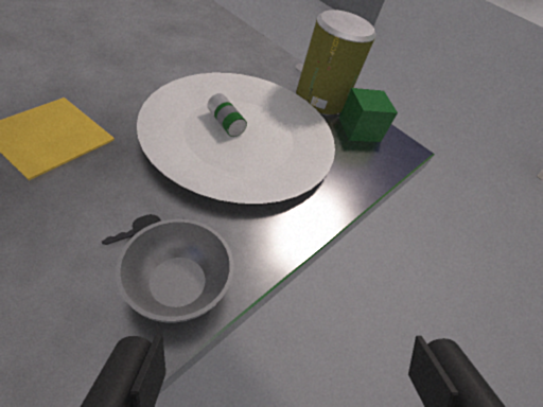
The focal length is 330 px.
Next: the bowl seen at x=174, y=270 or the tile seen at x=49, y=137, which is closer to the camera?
Should be the bowl.

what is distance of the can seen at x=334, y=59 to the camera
Around 0.397 m.

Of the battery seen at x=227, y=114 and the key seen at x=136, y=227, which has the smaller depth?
the key

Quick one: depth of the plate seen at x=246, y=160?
Maybe 0.370 m.

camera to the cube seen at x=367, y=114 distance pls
Around 0.408 m.

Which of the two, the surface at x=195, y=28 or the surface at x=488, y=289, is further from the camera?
Probably the surface at x=488, y=289.

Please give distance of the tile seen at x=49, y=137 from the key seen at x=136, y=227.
About 0.145 m, straight-line.

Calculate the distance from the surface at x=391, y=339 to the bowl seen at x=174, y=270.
It comes to 0.932 m.

